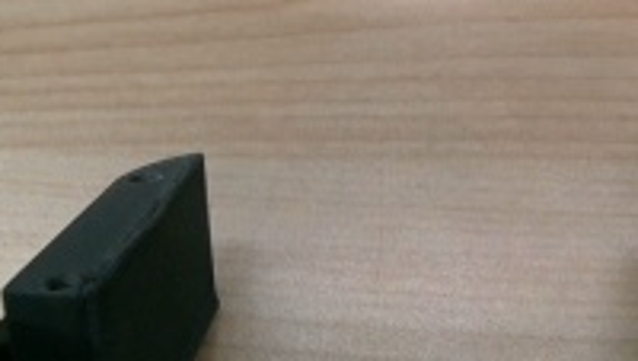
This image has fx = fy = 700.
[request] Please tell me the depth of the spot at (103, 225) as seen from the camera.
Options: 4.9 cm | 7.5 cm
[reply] 7.5 cm
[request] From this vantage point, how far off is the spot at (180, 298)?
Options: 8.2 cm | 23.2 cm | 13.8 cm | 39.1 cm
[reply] 8.2 cm
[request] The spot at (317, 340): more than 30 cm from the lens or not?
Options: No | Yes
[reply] No
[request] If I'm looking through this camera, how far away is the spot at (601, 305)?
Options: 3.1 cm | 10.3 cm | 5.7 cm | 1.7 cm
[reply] 10.3 cm
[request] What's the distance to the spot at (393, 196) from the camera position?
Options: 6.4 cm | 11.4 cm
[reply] 11.4 cm
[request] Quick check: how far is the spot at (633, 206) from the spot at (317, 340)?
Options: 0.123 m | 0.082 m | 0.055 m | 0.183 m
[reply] 0.055 m
